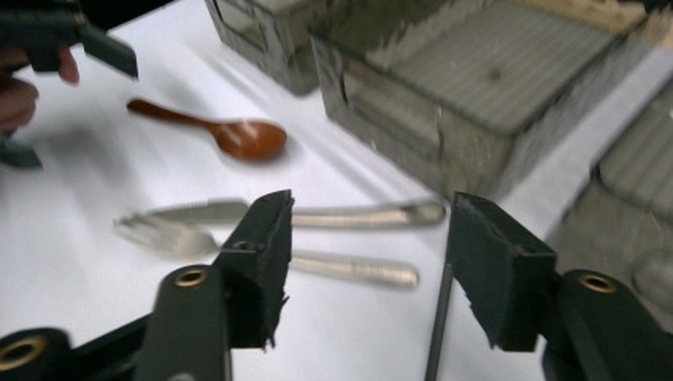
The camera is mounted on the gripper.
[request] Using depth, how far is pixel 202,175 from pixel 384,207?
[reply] Approximately 14.4cm.
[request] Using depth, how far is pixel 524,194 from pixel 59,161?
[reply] Approximately 37.4cm.
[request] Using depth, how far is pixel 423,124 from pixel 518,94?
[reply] Approximately 13.2cm.
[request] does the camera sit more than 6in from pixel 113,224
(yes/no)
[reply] Yes.
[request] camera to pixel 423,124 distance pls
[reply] Approximately 19.1cm.
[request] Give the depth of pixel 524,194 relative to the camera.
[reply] Approximately 21.9cm.
